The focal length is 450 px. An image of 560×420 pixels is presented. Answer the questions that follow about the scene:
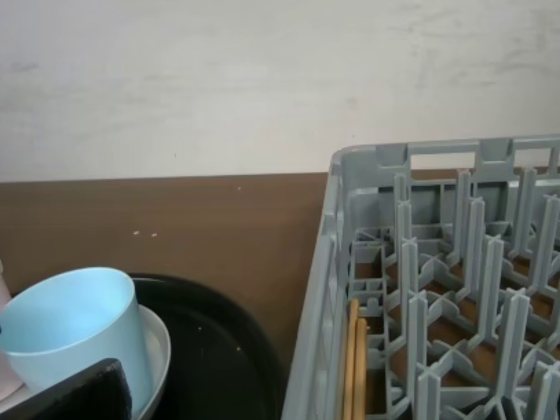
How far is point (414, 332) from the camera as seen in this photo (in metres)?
0.24

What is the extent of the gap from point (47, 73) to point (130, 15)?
0.517 feet

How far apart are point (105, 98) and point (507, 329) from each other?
2.000ft

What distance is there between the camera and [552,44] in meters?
0.49

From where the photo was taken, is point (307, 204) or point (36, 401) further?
point (307, 204)

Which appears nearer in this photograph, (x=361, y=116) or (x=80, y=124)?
(x=361, y=116)

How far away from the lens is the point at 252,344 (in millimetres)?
340

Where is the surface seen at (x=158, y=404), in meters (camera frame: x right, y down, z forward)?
(-0.081, 0.132, 0.311)

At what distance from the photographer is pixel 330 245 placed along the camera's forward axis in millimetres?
277

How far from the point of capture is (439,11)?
50.8cm

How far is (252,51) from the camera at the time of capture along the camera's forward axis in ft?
1.91

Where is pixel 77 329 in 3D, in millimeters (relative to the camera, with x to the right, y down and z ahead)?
(-130, 78, 306)

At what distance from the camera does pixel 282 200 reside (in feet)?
1.88

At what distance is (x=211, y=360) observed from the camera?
1.118ft

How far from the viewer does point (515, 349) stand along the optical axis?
231 millimetres

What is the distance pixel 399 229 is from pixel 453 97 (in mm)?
266

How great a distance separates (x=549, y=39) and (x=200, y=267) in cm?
47.6

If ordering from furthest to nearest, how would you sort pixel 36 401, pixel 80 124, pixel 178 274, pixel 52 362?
pixel 80 124 → pixel 178 274 → pixel 52 362 → pixel 36 401

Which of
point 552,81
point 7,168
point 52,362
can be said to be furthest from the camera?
point 7,168

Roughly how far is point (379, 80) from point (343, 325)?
0.37m

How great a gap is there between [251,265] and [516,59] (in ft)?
1.30

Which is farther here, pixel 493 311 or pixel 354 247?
pixel 354 247

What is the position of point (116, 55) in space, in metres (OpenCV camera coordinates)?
(-0.214, -0.204, 0.629)
